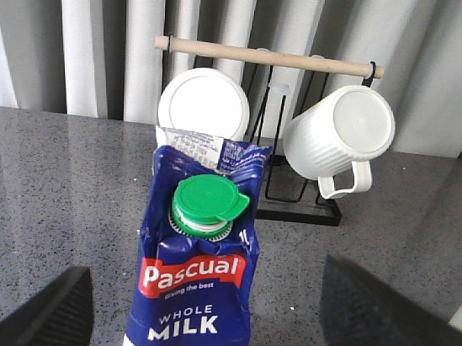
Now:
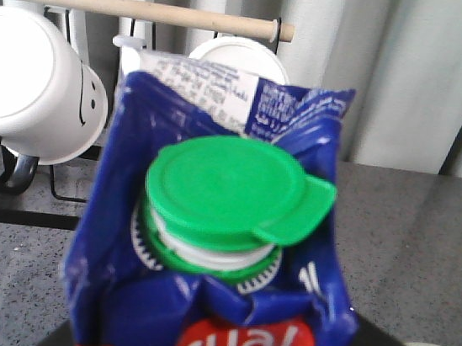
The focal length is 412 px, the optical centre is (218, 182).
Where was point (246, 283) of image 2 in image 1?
moved
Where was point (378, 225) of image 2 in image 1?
[422, 202]
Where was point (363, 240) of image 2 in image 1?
[415, 214]
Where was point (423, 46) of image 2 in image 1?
[453, 61]
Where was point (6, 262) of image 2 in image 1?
hidden
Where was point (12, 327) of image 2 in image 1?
hidden
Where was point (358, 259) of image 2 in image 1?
[415, 229]
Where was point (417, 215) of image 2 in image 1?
[448, 193]
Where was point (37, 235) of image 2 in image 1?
hidden
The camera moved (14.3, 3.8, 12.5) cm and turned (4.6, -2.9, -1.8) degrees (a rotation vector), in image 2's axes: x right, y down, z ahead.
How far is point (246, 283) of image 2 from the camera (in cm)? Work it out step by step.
Match in image 1: it moved, so can't triangulate
Estimated depth ≈ 6.9 cm
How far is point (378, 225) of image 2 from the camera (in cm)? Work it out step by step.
Match in image 1: (422, 202)
Lens distortion: small
Corrected for the turn = (422, 202) rotated by (-4.6, 2.9, 1.8) degrees = (449, 243)
Disparity in x = 449 - 378 = 71 px
Pixels from centre = 449 - 218 = 231 px
Depth = (focal length × move right - pixels from centre × move ahead) / disparity = (412 × 14.3 - 231 × 12.5) / 71 = (5891.6 - 2887.5) / 71 = 3004.1 / 71 = 42.3 cm
